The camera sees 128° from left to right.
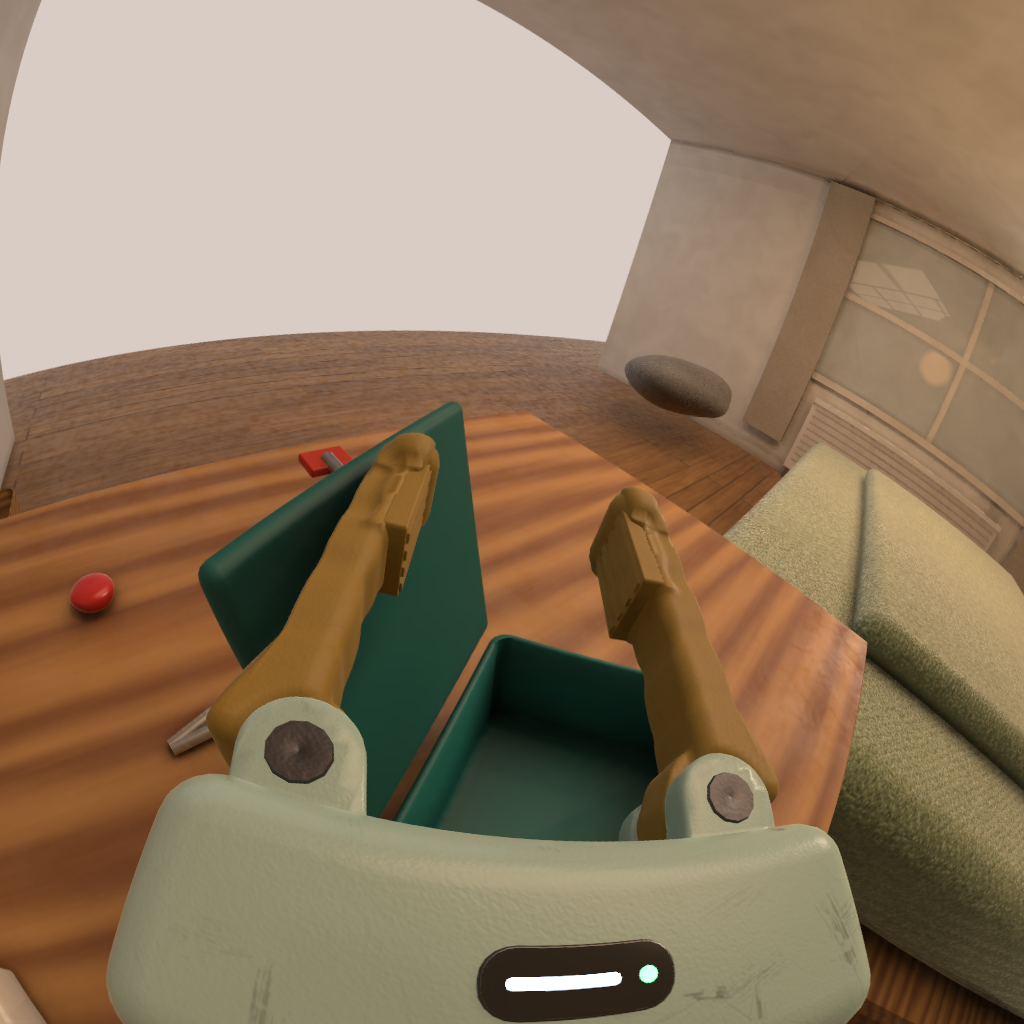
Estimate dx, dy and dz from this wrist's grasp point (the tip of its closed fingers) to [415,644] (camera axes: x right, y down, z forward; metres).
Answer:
(-0.037, 0.050, 0.025)

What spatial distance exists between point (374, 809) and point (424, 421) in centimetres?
14.1

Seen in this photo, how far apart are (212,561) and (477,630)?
155mm

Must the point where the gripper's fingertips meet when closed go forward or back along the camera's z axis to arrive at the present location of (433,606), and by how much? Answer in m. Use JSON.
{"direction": "forward", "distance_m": 0.037}

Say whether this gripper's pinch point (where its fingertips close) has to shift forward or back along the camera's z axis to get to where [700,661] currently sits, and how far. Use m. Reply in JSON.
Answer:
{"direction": "back", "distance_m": 0.050}

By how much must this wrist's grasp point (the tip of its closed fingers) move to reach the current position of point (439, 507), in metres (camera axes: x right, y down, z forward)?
(-0.029, 0.000, 0.036)

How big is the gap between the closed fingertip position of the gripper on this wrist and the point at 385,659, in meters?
0.067

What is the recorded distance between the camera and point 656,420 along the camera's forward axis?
3.688 metres

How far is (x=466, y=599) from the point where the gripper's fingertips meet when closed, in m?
0.083

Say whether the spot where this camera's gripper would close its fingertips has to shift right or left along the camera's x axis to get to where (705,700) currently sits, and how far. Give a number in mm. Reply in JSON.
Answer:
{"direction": "right", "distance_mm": 35}

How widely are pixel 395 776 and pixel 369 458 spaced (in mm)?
116

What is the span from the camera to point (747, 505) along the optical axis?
2.717 m

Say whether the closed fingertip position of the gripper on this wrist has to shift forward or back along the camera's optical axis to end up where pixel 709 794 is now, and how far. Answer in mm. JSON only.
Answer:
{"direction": "back", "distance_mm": 79}

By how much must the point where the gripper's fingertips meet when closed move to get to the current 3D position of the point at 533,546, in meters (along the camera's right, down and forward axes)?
(0.018, 0.034, 0.292)

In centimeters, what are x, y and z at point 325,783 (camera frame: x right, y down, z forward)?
(-2.3, 3.4, 4.7)

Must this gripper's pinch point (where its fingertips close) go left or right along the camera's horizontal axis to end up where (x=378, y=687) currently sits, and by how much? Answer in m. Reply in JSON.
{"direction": "left", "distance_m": 0.045}

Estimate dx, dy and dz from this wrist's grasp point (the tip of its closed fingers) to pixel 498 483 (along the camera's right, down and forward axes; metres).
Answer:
(-0.017, -0.030, 0.374)

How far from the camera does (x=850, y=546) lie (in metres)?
1.052

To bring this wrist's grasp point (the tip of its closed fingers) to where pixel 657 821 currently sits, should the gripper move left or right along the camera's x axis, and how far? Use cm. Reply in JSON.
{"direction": "right", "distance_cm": 2.2}

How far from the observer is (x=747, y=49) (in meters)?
1.316
